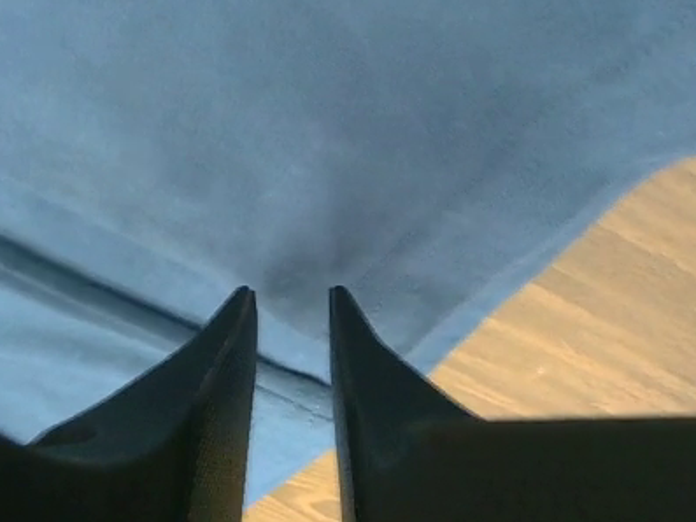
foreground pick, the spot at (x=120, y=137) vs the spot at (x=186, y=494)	the spot at (x=186, y=494)
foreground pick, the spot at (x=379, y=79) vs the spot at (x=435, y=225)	the spot at (x=379, y=79)
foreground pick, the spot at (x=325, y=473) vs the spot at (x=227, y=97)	the spot at (x=227, y=97)
